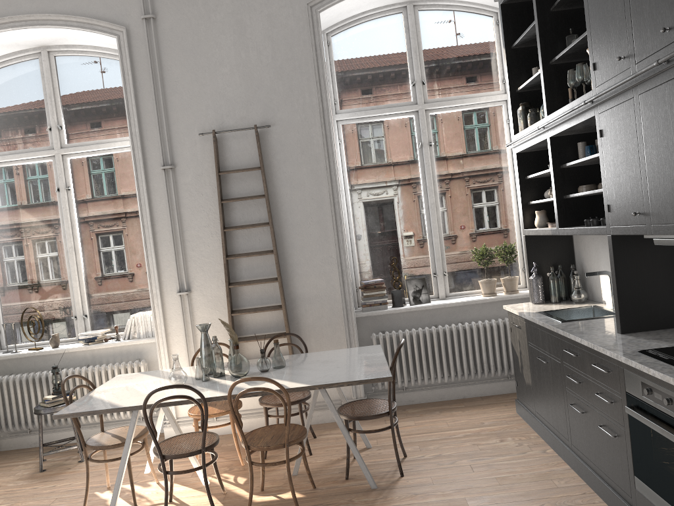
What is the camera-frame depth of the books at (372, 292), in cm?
573.6
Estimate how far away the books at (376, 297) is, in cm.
573.6
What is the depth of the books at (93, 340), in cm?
577.2
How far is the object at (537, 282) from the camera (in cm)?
491.0
